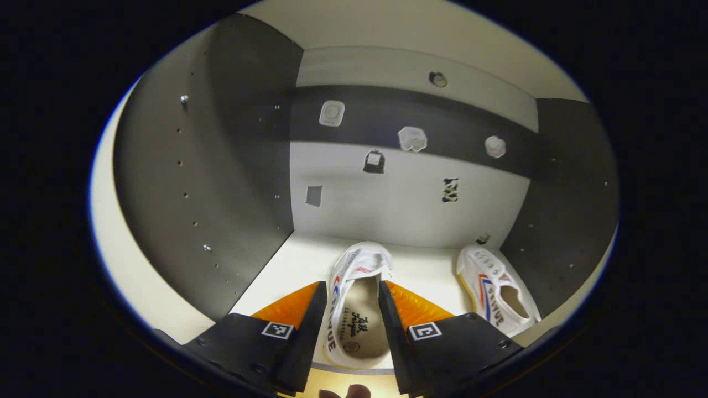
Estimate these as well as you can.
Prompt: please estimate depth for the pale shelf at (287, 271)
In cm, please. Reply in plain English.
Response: The pale shelf at (287, 271) is at a depth of 24.6 centimetres.

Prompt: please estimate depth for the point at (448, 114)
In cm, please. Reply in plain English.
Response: The point at (448, 114) is at a depth of 22.3 centimetres.

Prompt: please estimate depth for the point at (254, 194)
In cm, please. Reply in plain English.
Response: The point at (254, 194) is at a depth of 20.8 centimetres.

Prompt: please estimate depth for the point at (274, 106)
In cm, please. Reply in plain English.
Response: The point at (274, 106) is at a depth of 19.6 centimetres.

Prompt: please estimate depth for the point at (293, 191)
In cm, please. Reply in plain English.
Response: The point at (293, 191) is at a depth of 31.5 centimetres.

